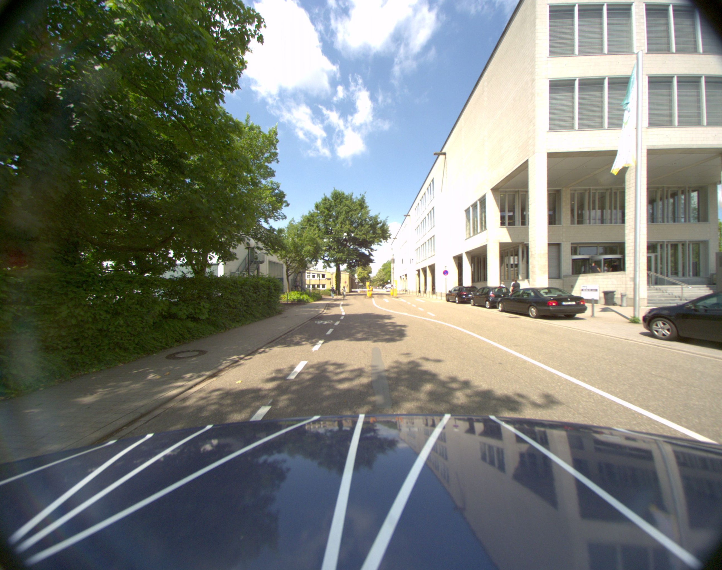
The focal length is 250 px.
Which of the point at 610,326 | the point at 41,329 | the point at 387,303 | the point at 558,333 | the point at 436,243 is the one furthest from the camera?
the point at 436,243

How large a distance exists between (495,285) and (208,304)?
1933 cm

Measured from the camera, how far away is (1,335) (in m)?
3.55

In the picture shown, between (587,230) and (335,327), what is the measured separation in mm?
21604

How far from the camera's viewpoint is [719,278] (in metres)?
9.39

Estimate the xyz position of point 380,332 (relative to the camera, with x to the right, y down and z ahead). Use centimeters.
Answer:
(65, 158, 896)

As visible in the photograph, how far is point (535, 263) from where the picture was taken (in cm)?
1467

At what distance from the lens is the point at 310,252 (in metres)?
24.0

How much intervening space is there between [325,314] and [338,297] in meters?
20.9

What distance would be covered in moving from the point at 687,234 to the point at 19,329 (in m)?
34.2

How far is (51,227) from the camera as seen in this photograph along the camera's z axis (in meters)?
5.74

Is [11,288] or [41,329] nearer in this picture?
[11,288]

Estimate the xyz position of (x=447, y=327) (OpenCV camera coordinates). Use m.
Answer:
(3.33, 1.53, 9.89)

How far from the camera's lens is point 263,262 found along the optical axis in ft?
88.9

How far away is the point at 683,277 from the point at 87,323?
110 feet

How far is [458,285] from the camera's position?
29.2 m

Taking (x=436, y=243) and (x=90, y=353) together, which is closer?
(x=90, y=353)

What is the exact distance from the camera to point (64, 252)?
5.98 metres

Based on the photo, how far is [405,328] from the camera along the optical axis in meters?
9.70

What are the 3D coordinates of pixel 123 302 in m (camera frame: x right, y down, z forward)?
(-4.94, 0.29, 5.24)

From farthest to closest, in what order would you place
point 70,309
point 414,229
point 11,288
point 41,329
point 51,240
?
point 414,229
point 51,240
point 70,309
point 41,329
point 11,288

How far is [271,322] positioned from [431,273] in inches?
1333

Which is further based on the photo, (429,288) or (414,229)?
(414,229)
